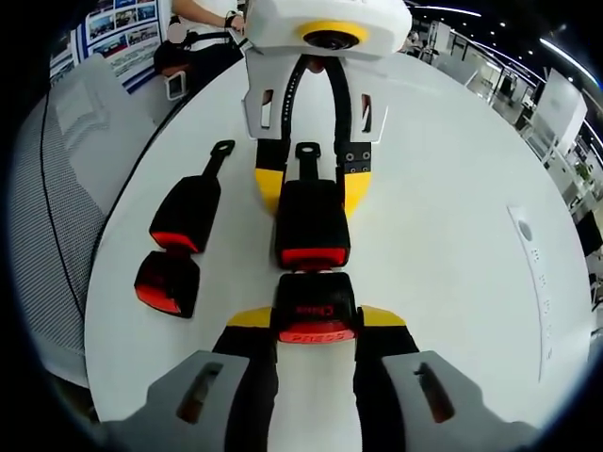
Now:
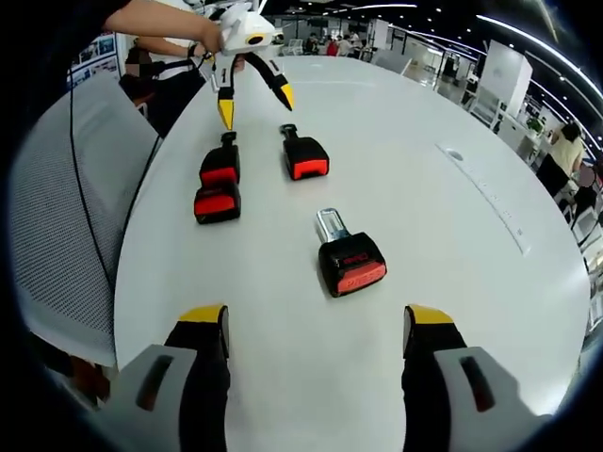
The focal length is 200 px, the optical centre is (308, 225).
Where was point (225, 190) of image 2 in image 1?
[167, 284]
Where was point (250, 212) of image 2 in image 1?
[206, 311]
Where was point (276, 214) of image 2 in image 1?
hidden
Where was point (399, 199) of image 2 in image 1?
[439, 327]
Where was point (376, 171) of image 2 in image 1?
[424, 264]
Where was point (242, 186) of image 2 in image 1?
[208, 256]
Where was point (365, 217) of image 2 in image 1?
hidden
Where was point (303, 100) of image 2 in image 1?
hidden
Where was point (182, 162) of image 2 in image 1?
[160, 179]
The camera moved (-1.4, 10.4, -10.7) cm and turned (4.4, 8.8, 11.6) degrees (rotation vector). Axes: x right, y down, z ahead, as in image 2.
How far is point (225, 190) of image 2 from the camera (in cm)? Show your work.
Same point in image 1: (167, 284)
Lens distortion: too large to triangulate
Depth by eye ≈ 19.7 cm
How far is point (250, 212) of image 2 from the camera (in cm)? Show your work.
Same point in image 1: (206, 311)
Lens distortion: too large to triangulate
Depth by eye ≈ 21.5 cm
